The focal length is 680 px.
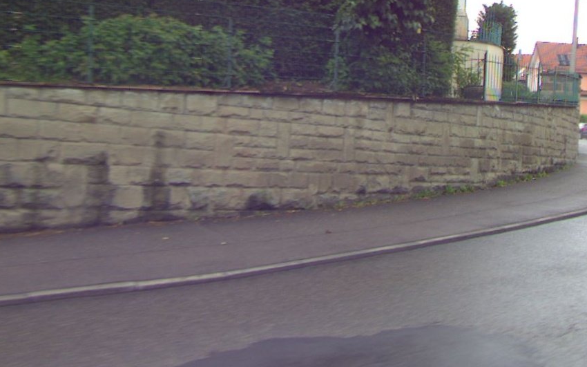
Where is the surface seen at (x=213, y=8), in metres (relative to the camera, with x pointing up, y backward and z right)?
(2.65, -10.50, -1.27)

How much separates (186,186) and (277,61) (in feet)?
9.85

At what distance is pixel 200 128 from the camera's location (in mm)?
9810

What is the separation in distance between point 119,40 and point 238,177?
260 centimetres

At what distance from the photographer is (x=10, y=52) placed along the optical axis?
8.73 meters

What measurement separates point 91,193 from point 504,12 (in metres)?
36.0

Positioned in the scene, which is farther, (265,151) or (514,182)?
(514,182)

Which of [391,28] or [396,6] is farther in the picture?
[391,28]

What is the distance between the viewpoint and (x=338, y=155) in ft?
38.0

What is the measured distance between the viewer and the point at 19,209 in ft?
27.6

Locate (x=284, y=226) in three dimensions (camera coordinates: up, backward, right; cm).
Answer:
(-55, -947, -13)

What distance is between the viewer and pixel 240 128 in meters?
10.2

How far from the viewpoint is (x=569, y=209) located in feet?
39.8

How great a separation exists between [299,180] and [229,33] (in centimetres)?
251

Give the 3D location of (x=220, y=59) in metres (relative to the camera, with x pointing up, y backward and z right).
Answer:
(1.81, -10.20, -1.12)

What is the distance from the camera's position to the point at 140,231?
8954 millimetres

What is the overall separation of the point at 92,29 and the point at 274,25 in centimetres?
341

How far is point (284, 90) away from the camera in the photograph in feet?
35.2

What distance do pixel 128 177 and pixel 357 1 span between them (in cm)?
493

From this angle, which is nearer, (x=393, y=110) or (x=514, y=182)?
(x=393, y=110)

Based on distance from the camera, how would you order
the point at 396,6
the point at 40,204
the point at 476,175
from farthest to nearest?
the point at 476,175, the point at 396,6, the point at 40,204

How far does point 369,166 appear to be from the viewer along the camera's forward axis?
39.7 feet

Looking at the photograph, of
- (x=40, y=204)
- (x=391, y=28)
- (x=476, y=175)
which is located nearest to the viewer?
(x=40, y=204)
